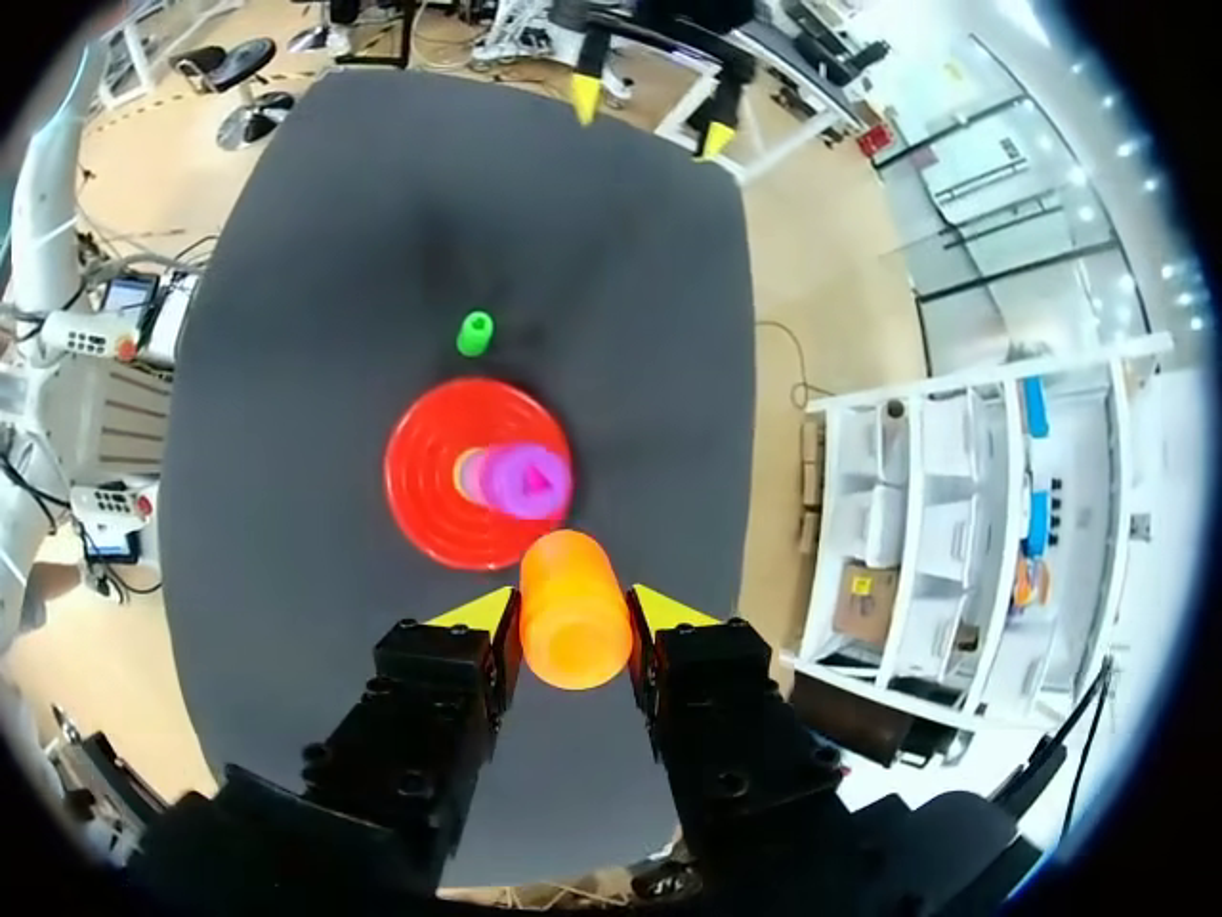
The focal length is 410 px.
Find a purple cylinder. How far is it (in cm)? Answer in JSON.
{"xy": [524, 482], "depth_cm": 16.9}
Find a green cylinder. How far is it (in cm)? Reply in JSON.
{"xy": [478, 329], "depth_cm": 32.8}
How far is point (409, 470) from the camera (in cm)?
31.9
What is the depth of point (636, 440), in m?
0.422
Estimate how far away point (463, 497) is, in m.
0.332
